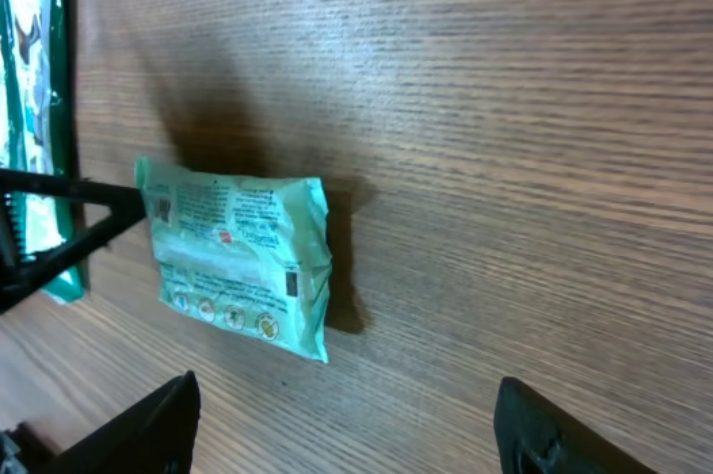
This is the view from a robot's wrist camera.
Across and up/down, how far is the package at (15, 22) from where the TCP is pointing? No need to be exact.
Jog 0.22 meters left and 0.08 meters up.
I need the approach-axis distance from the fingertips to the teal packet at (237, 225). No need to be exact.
Close to 0.10 meters.
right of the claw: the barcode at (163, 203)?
No
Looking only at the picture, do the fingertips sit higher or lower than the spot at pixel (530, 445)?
In the picture, the fingertips appear higher than the spot at pixel (530, 445).
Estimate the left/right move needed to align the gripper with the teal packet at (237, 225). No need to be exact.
Roughly 0.05 meters left.
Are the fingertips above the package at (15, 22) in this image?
No.
